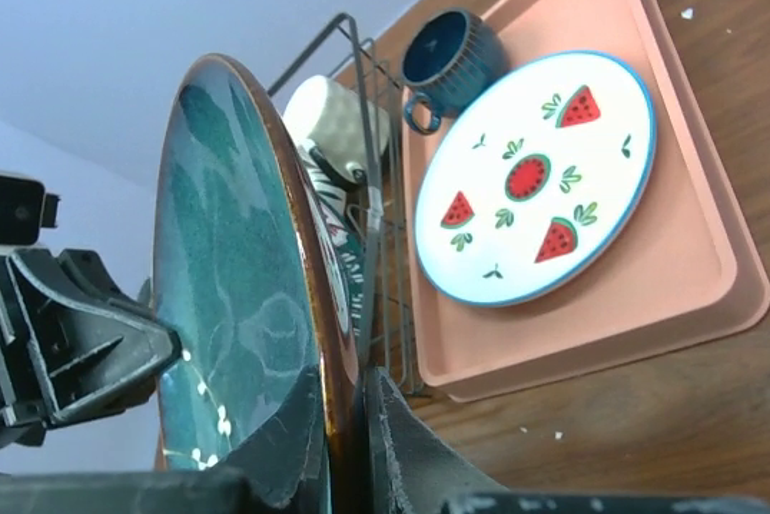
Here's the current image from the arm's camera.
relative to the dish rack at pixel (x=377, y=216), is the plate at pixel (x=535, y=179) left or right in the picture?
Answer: right
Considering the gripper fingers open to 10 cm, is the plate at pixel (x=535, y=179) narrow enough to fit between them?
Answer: nope
